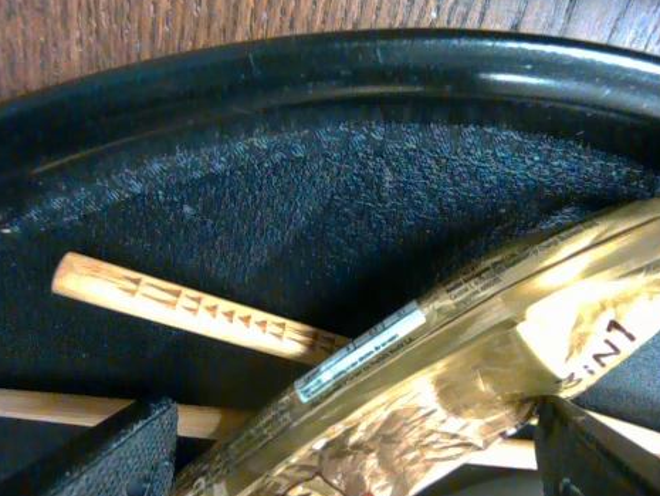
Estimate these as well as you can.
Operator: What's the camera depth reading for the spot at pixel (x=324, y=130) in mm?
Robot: 82 millimeters
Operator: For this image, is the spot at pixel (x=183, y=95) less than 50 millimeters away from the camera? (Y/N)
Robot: N
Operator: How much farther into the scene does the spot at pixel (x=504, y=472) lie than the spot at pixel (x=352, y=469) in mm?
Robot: 42 millimeters
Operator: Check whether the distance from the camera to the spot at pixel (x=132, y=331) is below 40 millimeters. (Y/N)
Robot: N
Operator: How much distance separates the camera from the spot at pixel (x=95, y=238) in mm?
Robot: 87 millimeters
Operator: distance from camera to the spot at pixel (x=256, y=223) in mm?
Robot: 90 millimeters
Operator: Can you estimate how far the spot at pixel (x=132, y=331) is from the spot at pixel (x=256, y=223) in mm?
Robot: 36 millimeters
